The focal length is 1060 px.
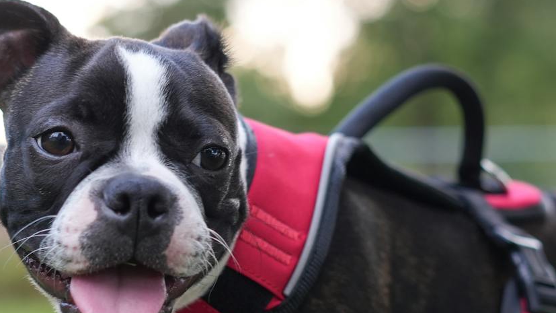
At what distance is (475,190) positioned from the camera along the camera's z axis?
2.73 metres

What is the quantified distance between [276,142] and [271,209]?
0.19 meters

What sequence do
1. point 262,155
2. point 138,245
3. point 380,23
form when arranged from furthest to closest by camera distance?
point 380,23 > point 262,155 > point 138,245

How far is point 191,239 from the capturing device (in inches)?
71.1

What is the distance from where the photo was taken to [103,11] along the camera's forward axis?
20604mm

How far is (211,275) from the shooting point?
6.31ft

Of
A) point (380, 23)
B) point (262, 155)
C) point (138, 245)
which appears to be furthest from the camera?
point (380, 23)

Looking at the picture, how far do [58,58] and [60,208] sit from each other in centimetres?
36

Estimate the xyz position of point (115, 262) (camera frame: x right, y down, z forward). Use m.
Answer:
(-0.28, 0.18, 1.80)

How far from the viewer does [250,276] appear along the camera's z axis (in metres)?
1.94

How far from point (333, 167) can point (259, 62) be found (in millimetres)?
18454

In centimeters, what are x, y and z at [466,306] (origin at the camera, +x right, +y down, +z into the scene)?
(42, 34, 241)

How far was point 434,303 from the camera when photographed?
2.33 metres

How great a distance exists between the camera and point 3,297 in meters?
12.9

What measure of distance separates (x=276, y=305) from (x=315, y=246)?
0.14 meters

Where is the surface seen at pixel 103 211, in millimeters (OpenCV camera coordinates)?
(-297, 92, 1784)

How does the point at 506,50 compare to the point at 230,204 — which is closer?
the point at 230,204

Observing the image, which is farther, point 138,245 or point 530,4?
point 530,4

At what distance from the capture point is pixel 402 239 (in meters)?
2.34

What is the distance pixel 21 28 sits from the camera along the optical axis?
2.20 m

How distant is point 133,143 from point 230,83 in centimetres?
48

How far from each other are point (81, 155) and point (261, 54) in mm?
18798

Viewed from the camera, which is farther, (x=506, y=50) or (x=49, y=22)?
(x=506, y=50)
